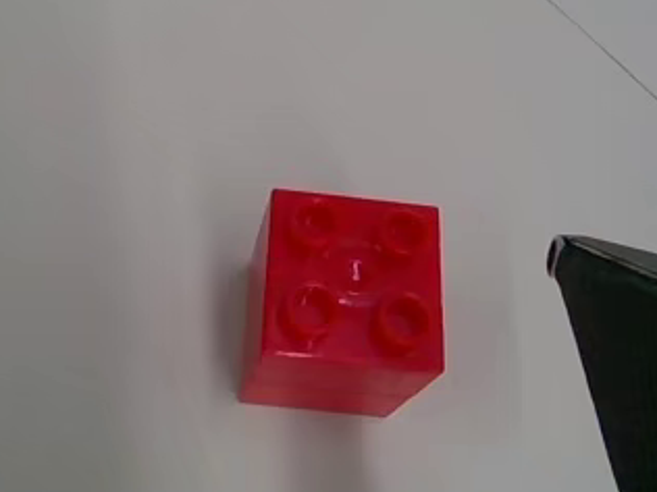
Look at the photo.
- Which one is more distant from the lens: the red cube located at (348,302) or the surface at (626,262)?
= red cube located at (348,302)
- Which one is more distant from the lens: the surface at (240,138) or the surface at (576,260)?
= surface at (240,138)
- Which one is more distant from the lens: the surface at (258,287) or the surface at (379,175)?
= surface at (379,175)
- Which one is more distant from the lens: the surface at (150,326) or the surface at (337,260)?
= surface at (150,326)
